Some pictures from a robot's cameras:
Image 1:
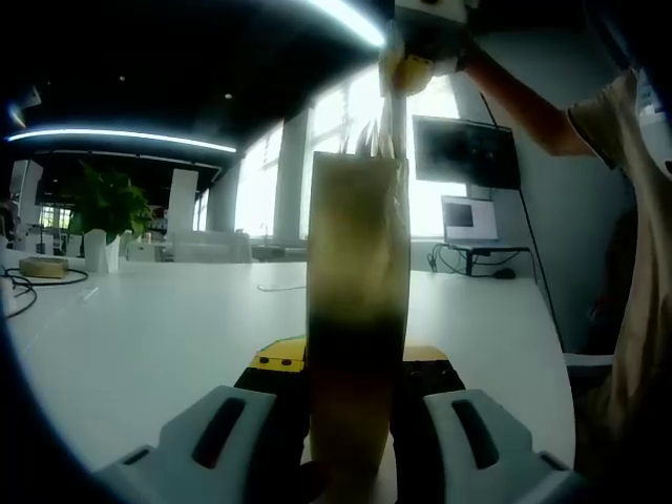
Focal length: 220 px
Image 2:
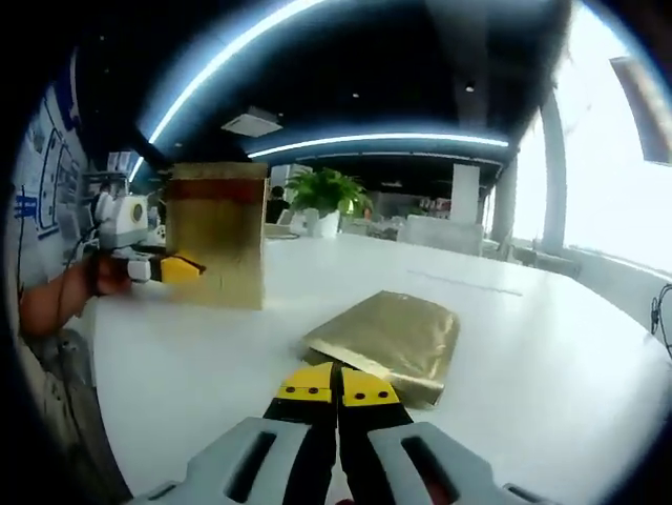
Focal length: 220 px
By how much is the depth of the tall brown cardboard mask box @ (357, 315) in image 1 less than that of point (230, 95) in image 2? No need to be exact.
243 cm
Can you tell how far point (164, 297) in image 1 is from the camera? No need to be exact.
Approximately 32 cm
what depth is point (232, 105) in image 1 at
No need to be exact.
Approximately 276 cm
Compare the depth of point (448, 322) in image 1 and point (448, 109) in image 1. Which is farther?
Point (448, 109) in image 1
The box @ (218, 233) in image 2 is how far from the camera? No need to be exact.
Approximately 22 cm
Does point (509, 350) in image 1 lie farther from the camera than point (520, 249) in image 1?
No
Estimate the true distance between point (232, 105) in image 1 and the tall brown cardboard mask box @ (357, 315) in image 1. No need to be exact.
Approximately 398 cm
